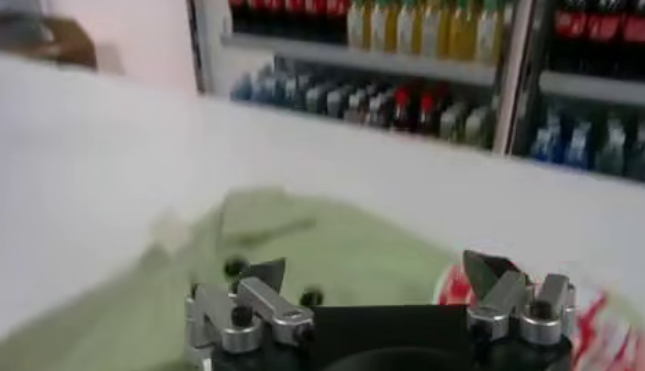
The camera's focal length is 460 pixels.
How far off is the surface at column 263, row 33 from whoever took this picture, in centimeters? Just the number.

141.4

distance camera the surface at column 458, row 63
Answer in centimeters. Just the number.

111.9

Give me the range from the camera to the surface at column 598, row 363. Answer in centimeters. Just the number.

23.3

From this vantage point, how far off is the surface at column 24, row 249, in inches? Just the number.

13.8

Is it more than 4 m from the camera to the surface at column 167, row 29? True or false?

false

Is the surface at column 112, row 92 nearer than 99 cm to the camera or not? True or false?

true

